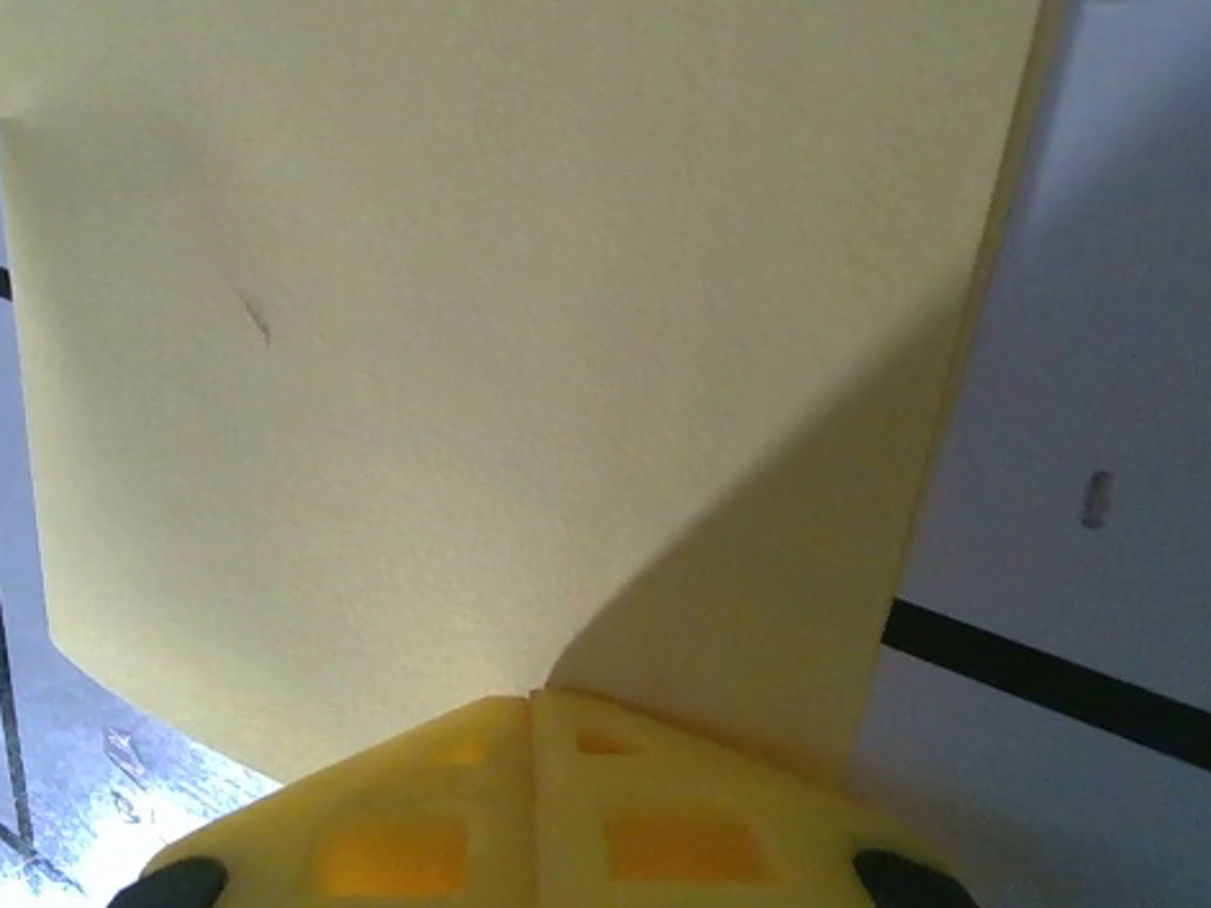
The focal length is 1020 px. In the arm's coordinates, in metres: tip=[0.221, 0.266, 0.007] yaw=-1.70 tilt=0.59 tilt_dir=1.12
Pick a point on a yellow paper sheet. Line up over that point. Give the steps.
Yellow paper sheet: pixel (501, 132)
Going straight down, the gripper lands at: (538, 742)
Offset right in the image: about 0.000 m
Offset up in the image: about 0.055 m
Image right, in the arm's axes = (cos(yaw), sin(yaw)) = (cos(-1.70), sin(-1.70)) = (-0.129, -0.992)
Image up, in the arm's axes = (-sin(yaw), cos(yaw)) = (0.992, -0.129)
Move = offset right * image right + offset up * image up = 0.000 * (-0.129, -0.992) + 0.055 * (0.992, -0.129) = (0.055, -0.007) m
Goal = tip + move = (0.221, 0.266) + (0.055, -0.007) = (0.276, 0.259) m
Length of the move = sqrt(0.055^2 + (-0.007)^2) = 0.055 m
Lined up before the move (within 0.02 m)? 0.055 >= 0.02, so no
